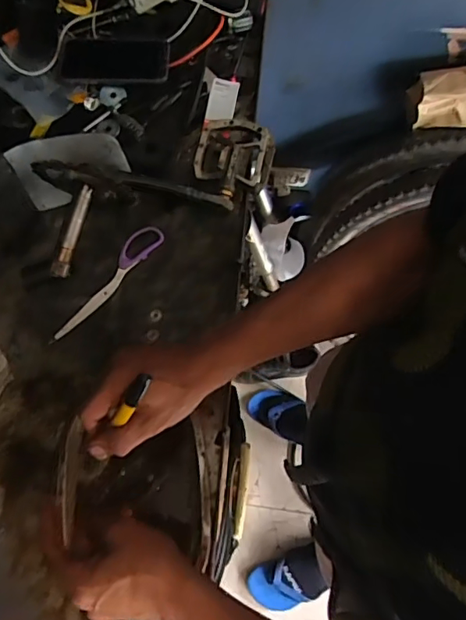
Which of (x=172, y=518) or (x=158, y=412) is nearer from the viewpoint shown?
(x=158, y=412)

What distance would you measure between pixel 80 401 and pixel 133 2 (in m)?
0.572

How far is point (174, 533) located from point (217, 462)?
4.57 inches

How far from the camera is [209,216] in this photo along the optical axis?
66.6 centimetres

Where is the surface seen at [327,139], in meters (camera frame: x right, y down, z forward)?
(0.220, -0.404, 1.180)

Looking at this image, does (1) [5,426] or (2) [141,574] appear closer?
(2) [141,574]

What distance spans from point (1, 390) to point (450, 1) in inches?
36.11

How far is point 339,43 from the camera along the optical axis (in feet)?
3.011

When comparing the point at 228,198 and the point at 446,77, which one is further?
the point at 446,77

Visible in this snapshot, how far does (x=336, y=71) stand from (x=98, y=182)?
2.040ft

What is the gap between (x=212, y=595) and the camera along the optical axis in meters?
0.427

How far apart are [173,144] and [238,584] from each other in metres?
1.081

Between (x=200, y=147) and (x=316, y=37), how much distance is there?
0.420 m

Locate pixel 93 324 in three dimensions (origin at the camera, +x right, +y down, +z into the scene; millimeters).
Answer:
(-174, 15, 621)

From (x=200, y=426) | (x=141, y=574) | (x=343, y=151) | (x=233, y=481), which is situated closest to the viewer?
(x=141, y=574)

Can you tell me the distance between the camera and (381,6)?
2.784ft

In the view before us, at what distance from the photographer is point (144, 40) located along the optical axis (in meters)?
0.701

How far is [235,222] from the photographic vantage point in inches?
26.19

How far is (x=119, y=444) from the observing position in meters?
0.461

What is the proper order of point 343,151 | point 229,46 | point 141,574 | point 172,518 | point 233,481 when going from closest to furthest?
point 141,574 < point 172,518 < point 229,46 < point 233,481 < point 343,151

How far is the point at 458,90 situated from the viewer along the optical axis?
35.16 inches

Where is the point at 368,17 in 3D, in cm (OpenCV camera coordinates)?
(23.8, -52.0, 86.8)

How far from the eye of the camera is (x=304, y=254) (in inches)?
49.45
